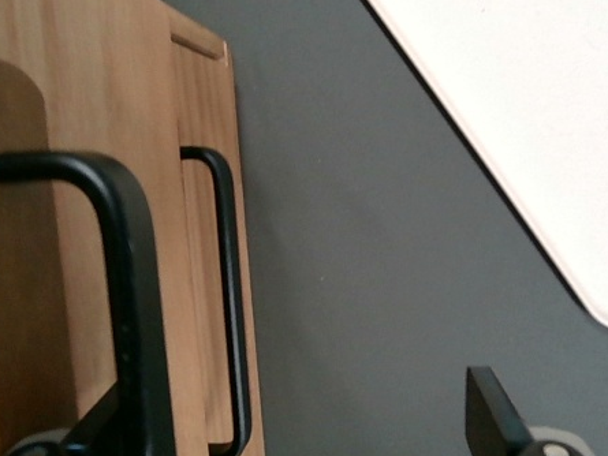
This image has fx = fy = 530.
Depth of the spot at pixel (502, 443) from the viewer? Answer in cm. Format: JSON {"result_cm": 11}
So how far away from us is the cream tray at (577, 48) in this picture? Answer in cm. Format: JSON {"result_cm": 34}
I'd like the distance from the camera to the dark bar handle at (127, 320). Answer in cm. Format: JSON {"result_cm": 12}
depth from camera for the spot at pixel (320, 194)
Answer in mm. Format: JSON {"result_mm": 392}
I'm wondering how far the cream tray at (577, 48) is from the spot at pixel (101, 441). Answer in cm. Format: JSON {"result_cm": 36}
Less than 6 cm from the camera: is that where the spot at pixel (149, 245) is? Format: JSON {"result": false}
